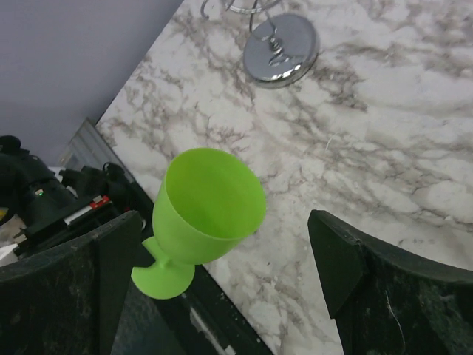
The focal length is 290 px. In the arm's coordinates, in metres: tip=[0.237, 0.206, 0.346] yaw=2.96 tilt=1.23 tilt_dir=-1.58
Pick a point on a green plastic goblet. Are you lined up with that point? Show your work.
Green plastic goblet: pixel (211, 203)
Where the gripper would land if it went straight down: (329, 250)
Offset right in the image ≈ -0.060 m
Offset up in the image ≈ 0.031 m
Image right, in the arm's axes = (cos(yaw), sin(yaw)) = (cos(2.96), sin(2.96)) = (-0.984, 0.181)
Image up, in the arm's axes = (-sin(yaw), cos(yaw)) = (-0.181, -0.984)
Move = offset right × image right + offset up × image up = -0.060 × (-0.984, 0.181) + 0.031 × (-0.181, -0.984) = (0.053, -0.041) m
New position = tip + move = (0.237, 0.206) + (0.053, -0.041) = (0.290, 0.165) m
Distance to move = √(0.053² + (-0.041)²) = 0.067 m
Lined up (within 0.02 m)? 0.067 ≥ 0.02, so no
